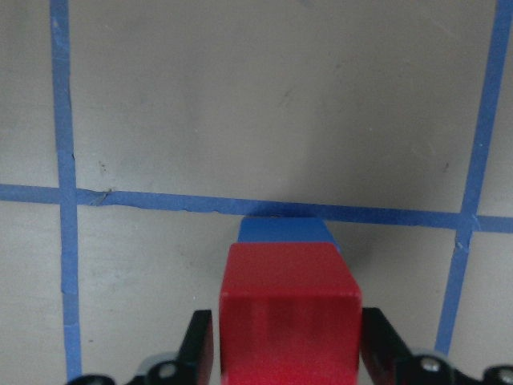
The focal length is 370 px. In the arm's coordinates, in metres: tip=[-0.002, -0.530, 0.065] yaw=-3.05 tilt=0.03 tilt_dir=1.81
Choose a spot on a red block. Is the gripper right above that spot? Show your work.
Red block: at (288, 322)
Spot straight below the gripper: (285, 326)
Offset right in the image ≈ 0.000 m
Offset up in the image ≈ 0.017 m
Image right, in the arm's axes = (cos(yaw), sin(yaw)) = (cos(-3.05), sin(-3.05)) = (-0.996, -0.091)
Image up, in the arm's axes = (-sin(yaw), cos(yaw)) = (0.091, -0.996)
Move = offset right * image right + offset up * image up = 0.000 * (-0.996, -0.091) + 0.017 * (0.091, -0.996) = (0.002, -0.017) m
Goal = tip + move = (-0.002, -0.530) + (0.002, -0.017) = (0.000, -0.547) m
Length of the move = sqrt(0.002^2 + (-0.017)^2) = 0.017 m
Lined up (within 0.02 m)? 0.017 < 0.02, so yes
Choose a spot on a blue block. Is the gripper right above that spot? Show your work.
Blue block: at (284, 229)
Spot straight below the gripper: (285, 326)
Offset right in the image ≈ 0.003 m
Offset up in the image ≈ 0.033 m
Image right, in the arm's axes = (cos(yaw), sin(yaw)) = (cos(-3.05), sin(-3.05)) = (-0.996, -0.091)
Image up, in the arm's axes = (-sin(yaw), cos(yaw)) = (0.091, -0.996)
Move = offset right * image right + offset up * image up = 0.003 * (-0.996, -0.091) + 0.033 * (0.091, -0.996) = (0.000, -0.033) m
Goal = tip + move = (-0.002, -0.530) + (0.000, -0.033) = (-0.002, -0.563) m
Length of the move = sqrt(0.000^2 + (-0.033)^2) = 0.033 m
Lined up (within 0.02 m)? 0.033 >= 0.02, so no
